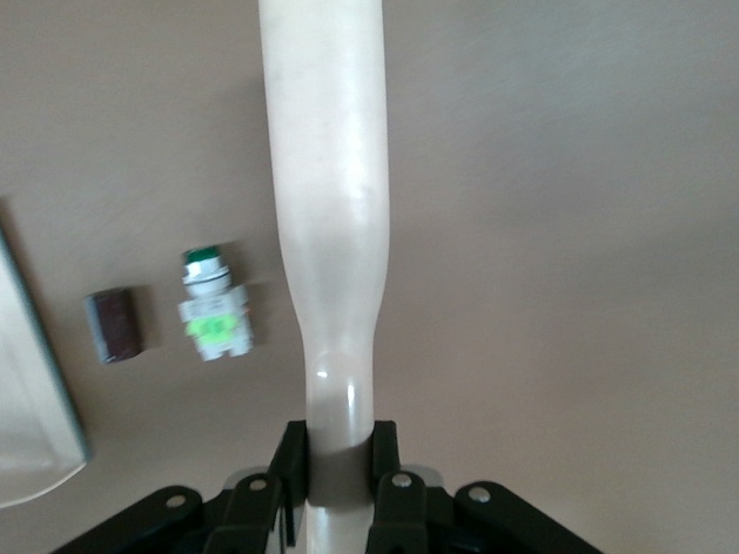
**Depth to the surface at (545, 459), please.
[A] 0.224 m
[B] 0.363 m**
[B] 0.363 m

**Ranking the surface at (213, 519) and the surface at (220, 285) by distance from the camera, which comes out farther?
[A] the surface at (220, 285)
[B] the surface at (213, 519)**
[A] the surface at (220, 285)

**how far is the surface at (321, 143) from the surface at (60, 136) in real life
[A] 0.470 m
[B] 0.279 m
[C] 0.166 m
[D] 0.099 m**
[B] 0.279 m

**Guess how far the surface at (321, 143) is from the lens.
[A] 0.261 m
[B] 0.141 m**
[B] 0.141 m

